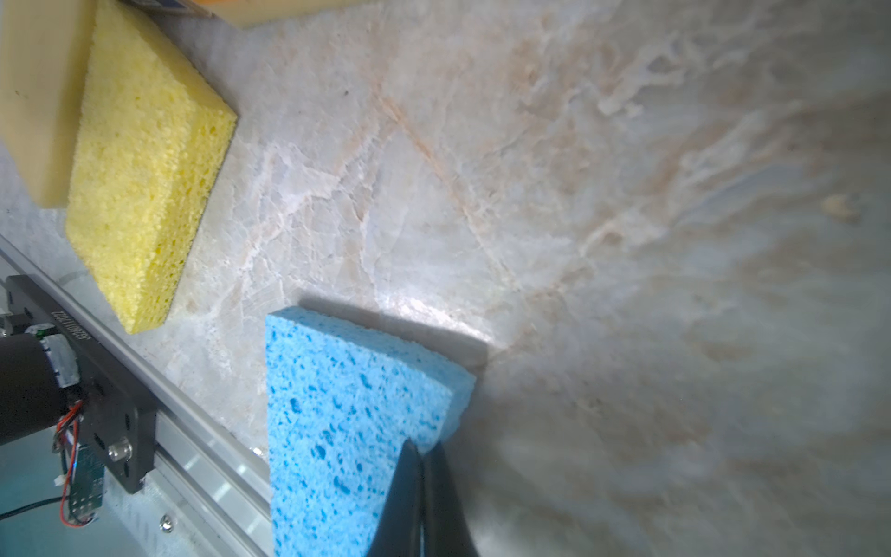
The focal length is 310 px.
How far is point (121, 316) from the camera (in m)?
0.158
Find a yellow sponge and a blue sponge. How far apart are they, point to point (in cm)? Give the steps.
Yellow sponge: at (156, 120), depth ~ 12.1 cm
Blue sponge: at (363, 391), depth ~ 9.5 cm
Offset in the image plane ~ 12.4 cm
Depth offset = 12.1 - 9.5 = 2.6 cm
Distance = sqrt(offset in the image plane**2 + depth offset**2) = sqrt(12.4**2 + 2.6**2) = 12.7 cm
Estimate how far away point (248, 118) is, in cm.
12.2
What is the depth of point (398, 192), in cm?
9.8
